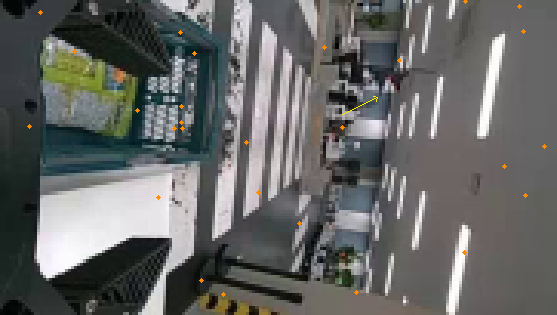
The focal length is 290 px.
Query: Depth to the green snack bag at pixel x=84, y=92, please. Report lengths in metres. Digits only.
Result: 0.36
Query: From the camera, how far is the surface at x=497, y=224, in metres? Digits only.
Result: 2.96
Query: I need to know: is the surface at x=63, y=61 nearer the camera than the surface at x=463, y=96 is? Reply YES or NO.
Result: YES
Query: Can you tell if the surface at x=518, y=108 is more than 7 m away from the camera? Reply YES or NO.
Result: NO
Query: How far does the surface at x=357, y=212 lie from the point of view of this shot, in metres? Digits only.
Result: 14.04
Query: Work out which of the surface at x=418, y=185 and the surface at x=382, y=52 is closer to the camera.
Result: surface at x=418, y=185
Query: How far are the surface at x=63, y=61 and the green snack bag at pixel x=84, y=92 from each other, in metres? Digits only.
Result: 0.05
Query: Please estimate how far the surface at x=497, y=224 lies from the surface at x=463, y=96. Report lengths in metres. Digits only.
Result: 2.36
